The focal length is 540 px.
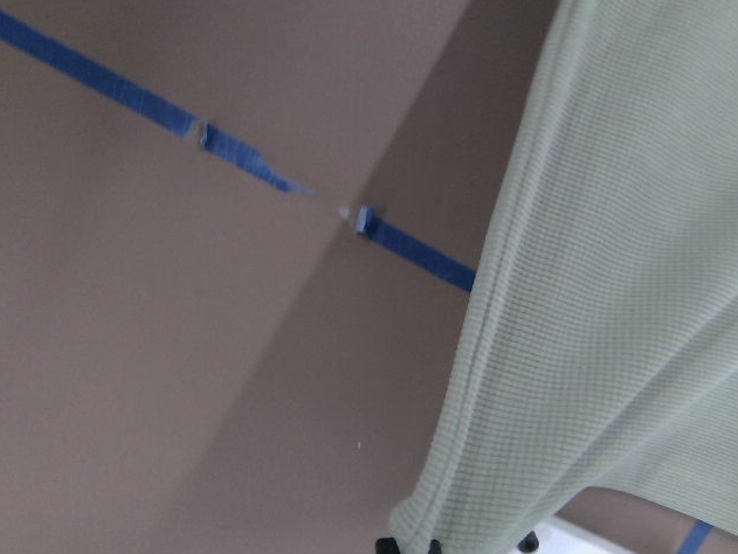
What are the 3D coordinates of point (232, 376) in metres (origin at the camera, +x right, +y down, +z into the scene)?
(-0.061, 0.044, 0.241)

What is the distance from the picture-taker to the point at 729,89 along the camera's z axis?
23.4 cm

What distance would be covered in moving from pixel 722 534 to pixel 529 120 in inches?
9.34

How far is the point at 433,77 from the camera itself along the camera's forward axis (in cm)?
22.6

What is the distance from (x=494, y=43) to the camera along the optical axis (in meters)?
0.226

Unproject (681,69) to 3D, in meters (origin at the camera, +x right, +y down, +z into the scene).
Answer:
(0.131, -0.087, 0.228)

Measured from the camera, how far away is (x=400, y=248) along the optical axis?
0.237 metres

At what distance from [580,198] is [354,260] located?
0.313 feet

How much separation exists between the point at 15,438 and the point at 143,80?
164 millimetres

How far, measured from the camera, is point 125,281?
229 millimetres

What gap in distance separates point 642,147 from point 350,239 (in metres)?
0.127

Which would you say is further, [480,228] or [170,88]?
[480,228]

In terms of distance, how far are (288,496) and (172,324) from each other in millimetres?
96

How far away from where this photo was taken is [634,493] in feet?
0.866

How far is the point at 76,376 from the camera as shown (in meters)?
0.234

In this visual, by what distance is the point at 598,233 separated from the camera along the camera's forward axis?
0.717ft

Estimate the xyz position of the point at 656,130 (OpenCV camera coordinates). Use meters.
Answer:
(0.120, -0.061, 0.226)

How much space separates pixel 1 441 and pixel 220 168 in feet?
0.502

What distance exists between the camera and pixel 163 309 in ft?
0.762
